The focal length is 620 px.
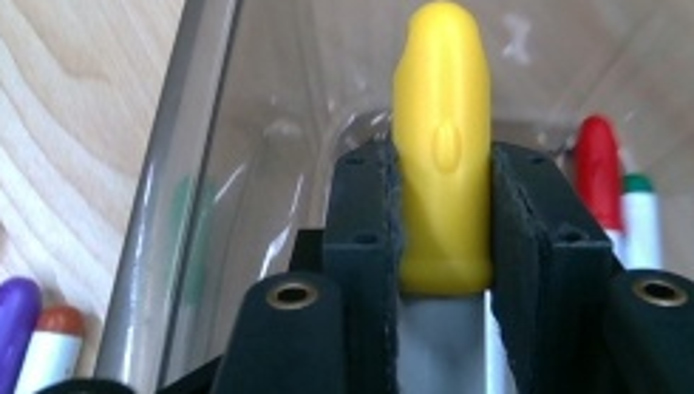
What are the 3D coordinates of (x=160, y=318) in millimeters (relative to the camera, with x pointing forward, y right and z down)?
(96, -28, 18)

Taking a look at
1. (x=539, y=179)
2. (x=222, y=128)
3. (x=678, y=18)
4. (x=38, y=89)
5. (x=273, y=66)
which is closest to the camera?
(x=539, y=179)

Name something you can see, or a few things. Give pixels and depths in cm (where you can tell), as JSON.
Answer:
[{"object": "green marker", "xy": [638, 197], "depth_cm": 21.9}, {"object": "yellow-capped marker", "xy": [437, 80], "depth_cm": 10.8}, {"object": "red marker", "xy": [596, 162], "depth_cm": 22.1}, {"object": "clear plastic bin", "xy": [202, 66]}]

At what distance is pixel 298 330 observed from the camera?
6.5 cm

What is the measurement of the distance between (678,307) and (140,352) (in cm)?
7.3

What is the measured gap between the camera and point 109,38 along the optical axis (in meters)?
0.260

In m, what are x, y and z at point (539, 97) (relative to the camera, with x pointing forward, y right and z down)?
(0.242, 0.078, -0.040)

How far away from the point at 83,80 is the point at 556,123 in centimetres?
19.3

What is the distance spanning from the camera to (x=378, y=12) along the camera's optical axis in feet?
0.665

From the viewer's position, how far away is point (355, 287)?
7.4 cm

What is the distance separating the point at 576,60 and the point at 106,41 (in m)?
0.190

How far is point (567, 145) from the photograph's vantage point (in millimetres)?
243

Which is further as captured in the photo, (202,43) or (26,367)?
(26,367)

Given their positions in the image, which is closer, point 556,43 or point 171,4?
point 556,43

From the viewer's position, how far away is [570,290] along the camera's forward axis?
73 millimetres

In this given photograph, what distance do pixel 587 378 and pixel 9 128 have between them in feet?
0.784

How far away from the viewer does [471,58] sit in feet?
0.366

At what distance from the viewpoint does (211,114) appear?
0.352ft
